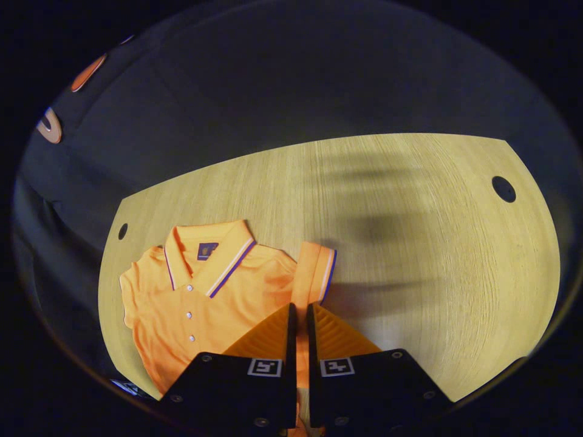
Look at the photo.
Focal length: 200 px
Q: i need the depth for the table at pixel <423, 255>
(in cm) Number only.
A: 16.6
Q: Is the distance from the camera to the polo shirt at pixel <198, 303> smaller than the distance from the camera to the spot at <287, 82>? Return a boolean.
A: false
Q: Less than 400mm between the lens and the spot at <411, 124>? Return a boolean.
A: true
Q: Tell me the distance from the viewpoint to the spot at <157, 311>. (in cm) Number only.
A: 22.1
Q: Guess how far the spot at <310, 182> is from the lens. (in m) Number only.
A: 0.258
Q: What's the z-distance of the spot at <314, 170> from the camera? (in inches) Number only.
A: 10.5
